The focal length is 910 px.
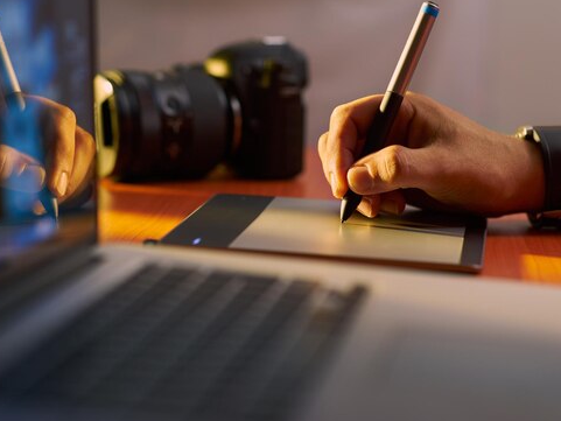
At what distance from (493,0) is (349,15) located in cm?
28

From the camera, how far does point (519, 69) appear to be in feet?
5.72

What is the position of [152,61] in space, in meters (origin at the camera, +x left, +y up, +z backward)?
(0.25, 0.29, -1.76)

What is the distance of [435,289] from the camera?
49cm

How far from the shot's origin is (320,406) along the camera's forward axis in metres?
0.33

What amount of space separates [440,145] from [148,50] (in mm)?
1083

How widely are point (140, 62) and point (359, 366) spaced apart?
1.46 metres

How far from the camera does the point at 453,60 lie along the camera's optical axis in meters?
1.75

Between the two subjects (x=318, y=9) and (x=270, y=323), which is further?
(x=318, y=9)

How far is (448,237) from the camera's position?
700 mm

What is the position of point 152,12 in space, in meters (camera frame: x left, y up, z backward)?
(0.24, 0.38, -1.74)

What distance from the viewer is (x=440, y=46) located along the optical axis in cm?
174

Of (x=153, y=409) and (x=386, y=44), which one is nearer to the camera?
(x=153, y=409)

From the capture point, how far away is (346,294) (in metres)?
0.46

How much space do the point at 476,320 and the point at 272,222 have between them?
320 mm

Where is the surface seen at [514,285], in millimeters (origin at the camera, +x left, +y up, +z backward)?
(-129, -41, -496)

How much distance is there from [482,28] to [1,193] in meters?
1.39

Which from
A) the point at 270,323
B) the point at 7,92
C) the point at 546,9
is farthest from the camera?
the point at 546,9

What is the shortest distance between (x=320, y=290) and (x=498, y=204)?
0.37m

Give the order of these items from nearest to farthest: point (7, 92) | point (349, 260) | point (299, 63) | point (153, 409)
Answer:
point (153, 409) → point (7, 92) → point (349, 260) → point (299, 63)

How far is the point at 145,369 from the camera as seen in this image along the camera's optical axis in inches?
13.9

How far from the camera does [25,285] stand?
0.46m

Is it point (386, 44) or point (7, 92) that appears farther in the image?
point (386, 44)
